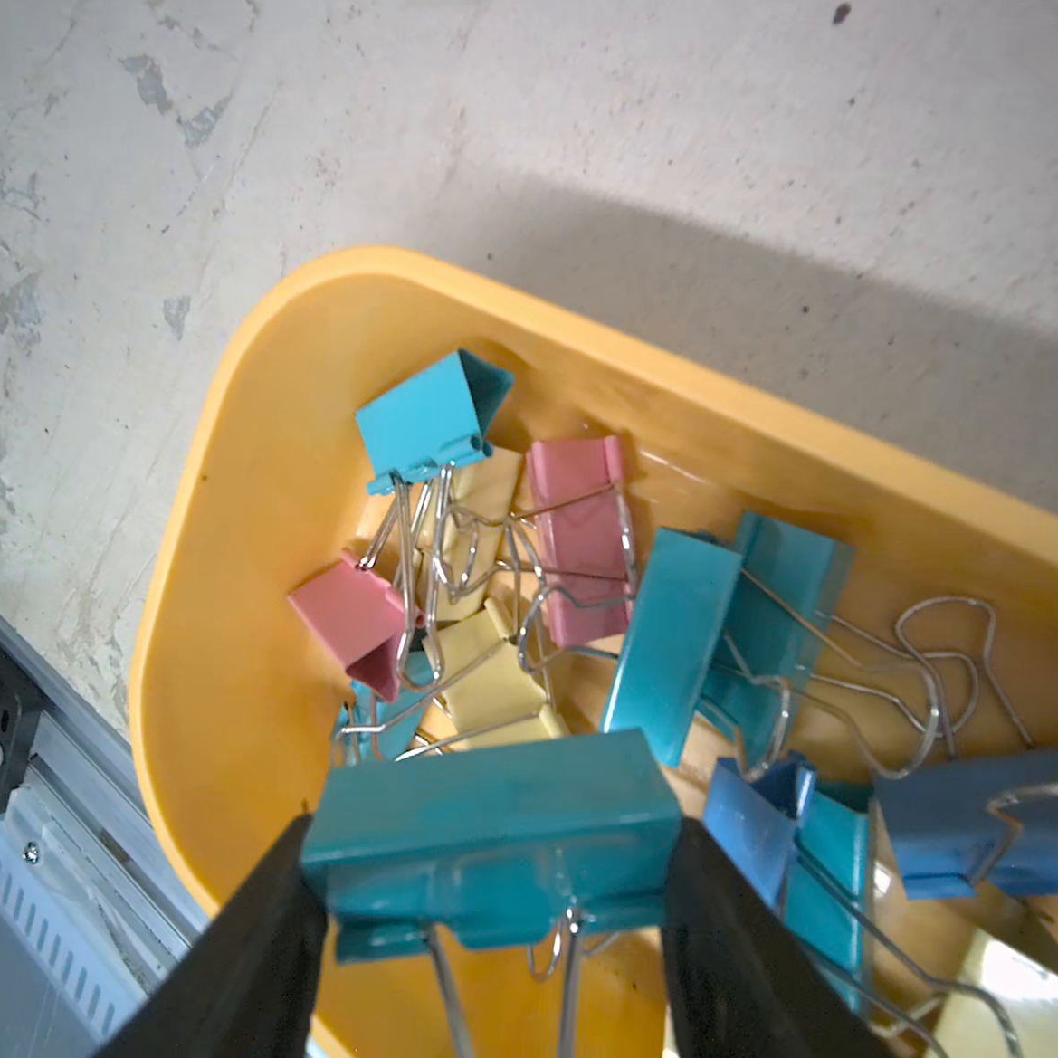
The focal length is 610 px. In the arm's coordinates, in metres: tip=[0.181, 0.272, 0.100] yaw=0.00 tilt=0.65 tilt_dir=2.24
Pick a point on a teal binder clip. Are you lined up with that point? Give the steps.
Teal binder clip: pixel (491, 810)
Spot straight below the gripper: (497, 858)
Gap right in the image ≈ 0.005 m
Gap up in the image ≈ 0.013 m
Image right, in the arm's axes = (cos(yaw), sin(yaw)) = (cos(0.00), sin(0.00)) = (1.000, 0.000)
Image up, in the arm's axes = (-sin(yaw), cos(yaw)) = (0.000, 1.000)
Move = gap right × image right + gap up × image up = 0.005 × (1.000, 0.000) + 0.013 × (0.000, 1.000) = (0.005, 0.013) m
New position = tip + move = (0.181, 0.272) + (0.005, 0.013) = (0.186, 0.285) m
Length of the move = √(0.005² + 0.013²) = 0.014 m
Lined up (within 0.02 m)? 0.014 < 0.02, so yes
